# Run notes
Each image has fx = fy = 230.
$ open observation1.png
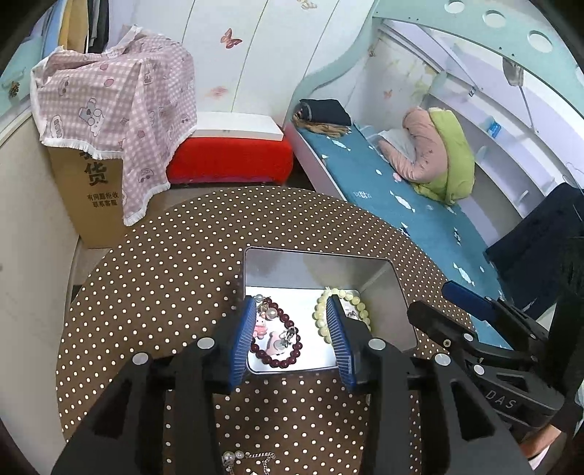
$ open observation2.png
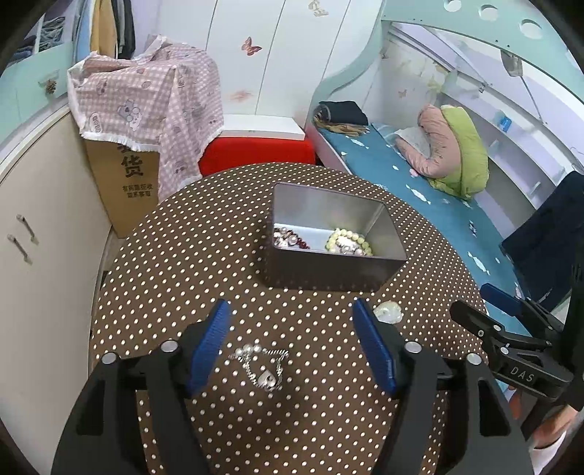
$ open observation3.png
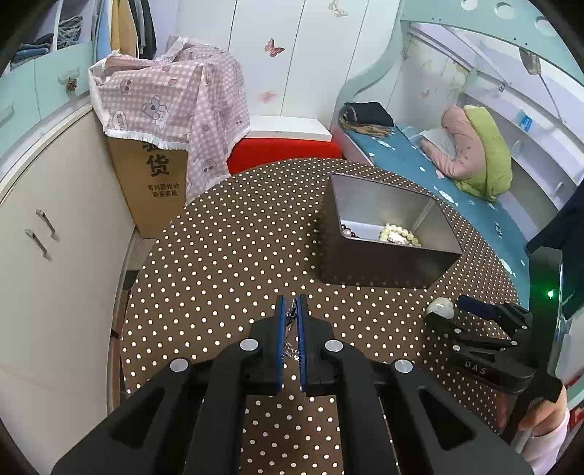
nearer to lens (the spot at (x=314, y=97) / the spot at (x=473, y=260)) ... the spot at (x=473, y=260)
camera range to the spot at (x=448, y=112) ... 43.5 inches
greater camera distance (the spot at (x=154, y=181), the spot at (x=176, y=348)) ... the spot at (x=154, y=181)
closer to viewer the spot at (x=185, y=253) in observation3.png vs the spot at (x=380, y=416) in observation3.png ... the spot at (x=380, y=416) in observation3.png
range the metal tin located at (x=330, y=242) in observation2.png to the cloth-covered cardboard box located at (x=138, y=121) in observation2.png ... 29.9 inches
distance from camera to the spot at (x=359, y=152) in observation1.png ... 51.5 inches
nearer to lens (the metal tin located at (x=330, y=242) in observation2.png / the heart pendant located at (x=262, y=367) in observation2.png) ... the heart pendant
